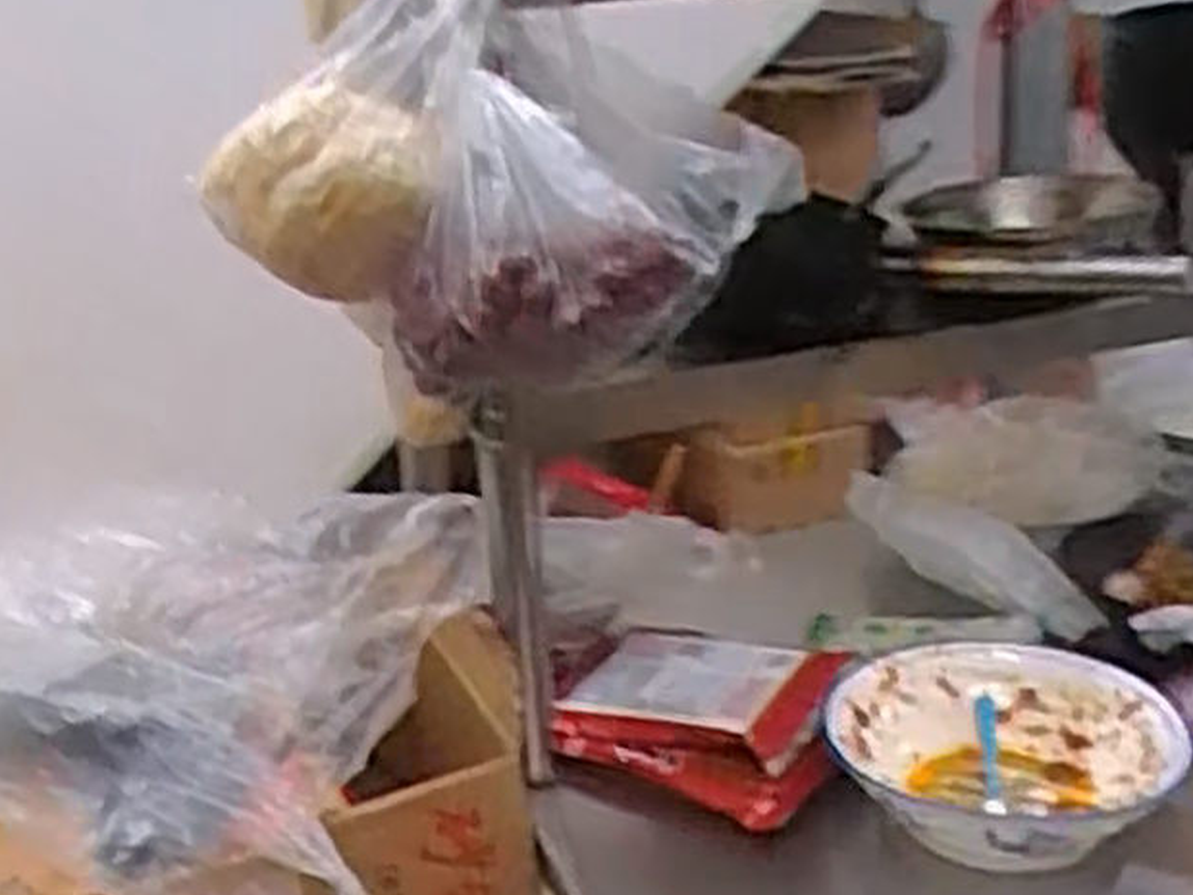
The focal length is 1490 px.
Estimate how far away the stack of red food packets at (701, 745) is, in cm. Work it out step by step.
Edge pixels: (551, 736), (823, 736)
Real span ≈ 20.4 cm
Span in pixels = 823 − 551 = 272 px
Distance = focal length × real span / span in pixels = 1490 × 20.4 / 272 = 111.7 cm
